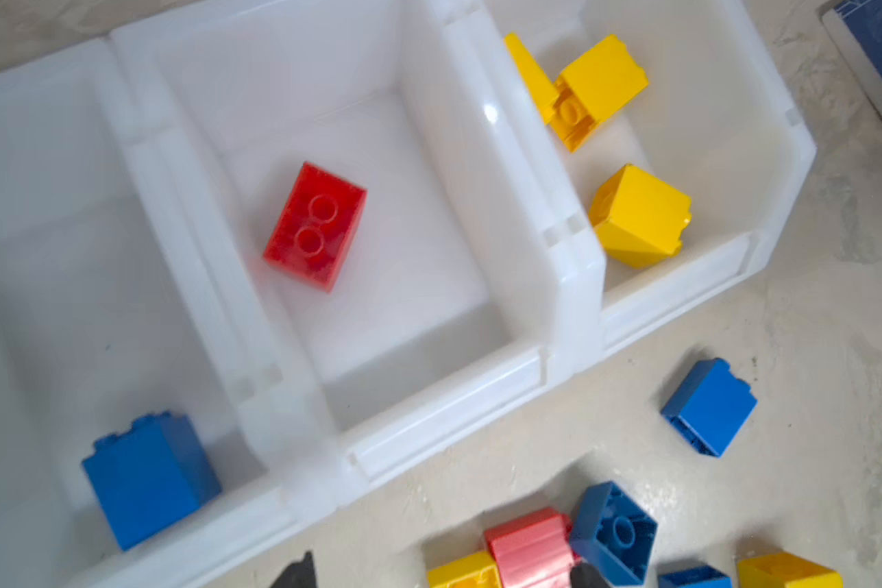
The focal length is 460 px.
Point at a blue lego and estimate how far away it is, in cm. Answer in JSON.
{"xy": [149, 468], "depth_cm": 18.7}
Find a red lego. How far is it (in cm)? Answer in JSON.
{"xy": [310, 242], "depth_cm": 21.7}
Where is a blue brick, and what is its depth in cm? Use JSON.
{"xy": [611, 539], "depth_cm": 22.0}
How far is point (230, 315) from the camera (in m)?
0.15
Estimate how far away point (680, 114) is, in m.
0.24
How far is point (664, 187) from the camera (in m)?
0.23
